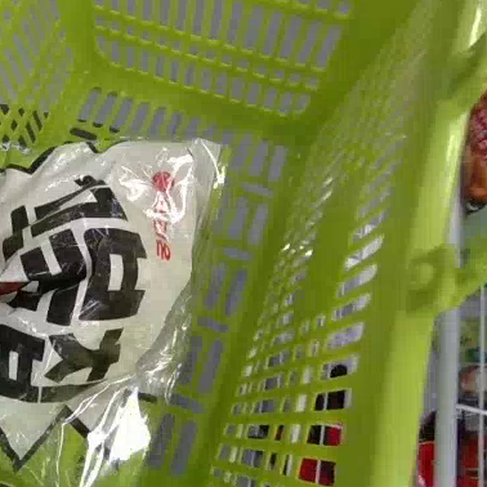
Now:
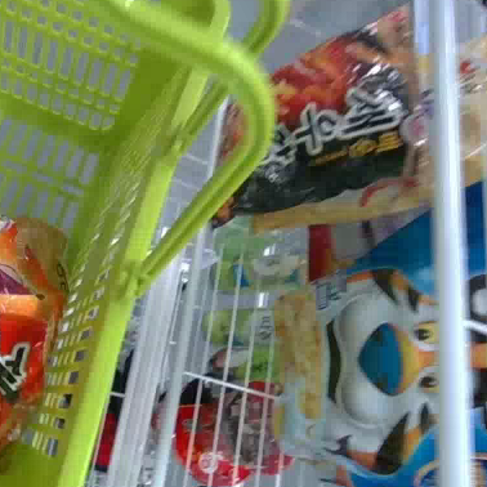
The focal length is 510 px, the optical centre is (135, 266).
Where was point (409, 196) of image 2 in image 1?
out of view
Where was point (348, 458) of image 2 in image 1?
out of view
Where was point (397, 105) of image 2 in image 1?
out of view
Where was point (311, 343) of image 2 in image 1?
out of view
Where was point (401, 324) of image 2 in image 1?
out of view
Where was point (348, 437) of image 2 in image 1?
out of view
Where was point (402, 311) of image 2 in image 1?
out of view
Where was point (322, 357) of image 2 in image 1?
out of view
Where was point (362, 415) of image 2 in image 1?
out of view
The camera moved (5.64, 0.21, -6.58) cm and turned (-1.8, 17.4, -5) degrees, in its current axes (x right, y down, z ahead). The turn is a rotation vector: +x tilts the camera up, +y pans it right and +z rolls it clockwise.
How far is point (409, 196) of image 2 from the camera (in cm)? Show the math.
Same point in image 1: out of view, so can't triangulate
Estimated depth ~ 45.7 cm
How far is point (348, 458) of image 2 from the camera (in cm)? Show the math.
Same point in image 1: out of view, so can't triangulate
Estimated depth ~ 42.2 cm
